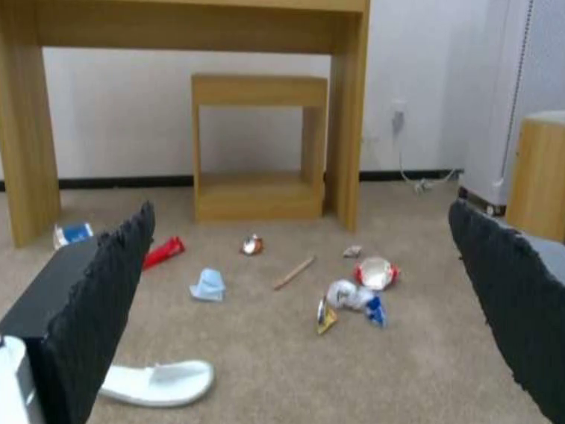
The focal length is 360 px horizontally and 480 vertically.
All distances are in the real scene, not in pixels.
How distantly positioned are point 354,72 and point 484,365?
3.038 feet

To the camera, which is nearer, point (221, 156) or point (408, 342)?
point (408, 342)

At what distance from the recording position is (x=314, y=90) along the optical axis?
1.561 meters

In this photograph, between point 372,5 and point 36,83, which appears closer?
point 36,83

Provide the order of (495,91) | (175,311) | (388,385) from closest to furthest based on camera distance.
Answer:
(388,385)
(175,311)
(495,91)

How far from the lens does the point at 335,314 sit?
102.6cm

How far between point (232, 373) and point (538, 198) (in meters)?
1.307

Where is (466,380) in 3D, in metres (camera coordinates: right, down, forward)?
(0.440, 0.304, 0.853)

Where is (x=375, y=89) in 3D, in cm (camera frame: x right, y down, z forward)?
(55.2, -54.3, 212.5)

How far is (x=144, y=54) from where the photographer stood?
1.856m

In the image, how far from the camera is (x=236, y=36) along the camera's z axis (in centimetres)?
163.0

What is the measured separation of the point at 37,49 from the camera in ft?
4.850

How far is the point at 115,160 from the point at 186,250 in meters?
0.854

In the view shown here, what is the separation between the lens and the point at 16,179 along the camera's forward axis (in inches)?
50.86

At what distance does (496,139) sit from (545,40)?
366 mm

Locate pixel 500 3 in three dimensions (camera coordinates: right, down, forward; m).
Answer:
(1.032, -0.741, 1.699)

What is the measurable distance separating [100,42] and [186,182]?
694mm

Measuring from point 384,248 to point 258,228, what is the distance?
21.03 inches

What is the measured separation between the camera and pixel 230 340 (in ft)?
3.078

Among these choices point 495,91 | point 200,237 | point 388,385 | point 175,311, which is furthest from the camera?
point 495,91

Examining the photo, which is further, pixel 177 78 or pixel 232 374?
pixel 177 78

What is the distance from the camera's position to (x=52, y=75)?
1797mm

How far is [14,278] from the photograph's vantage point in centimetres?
115.1
